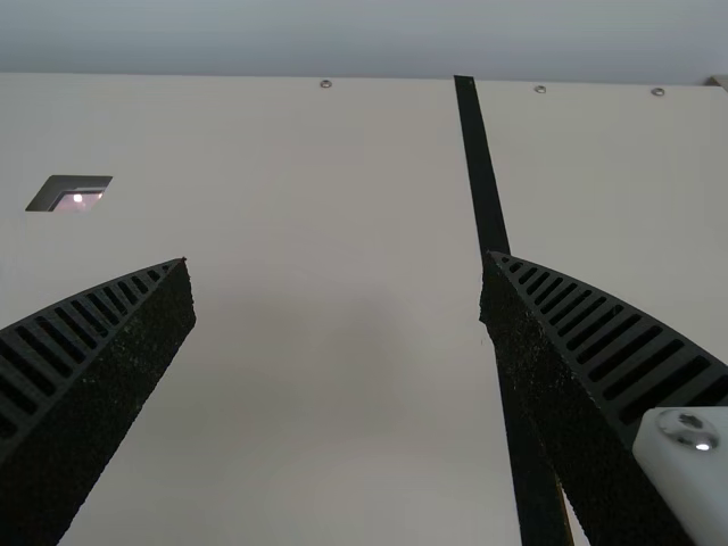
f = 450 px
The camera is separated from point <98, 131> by 0.48 meters.
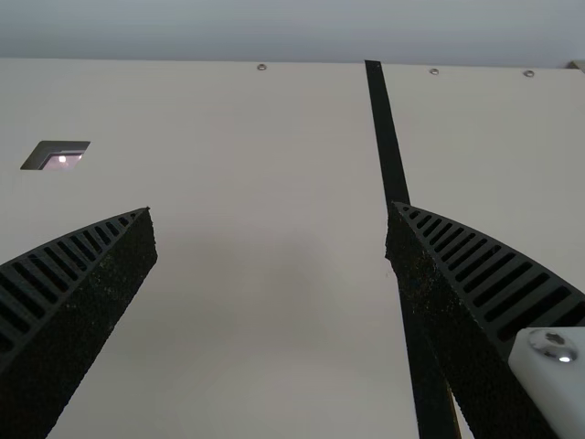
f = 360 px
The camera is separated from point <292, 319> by 0.30 meters.
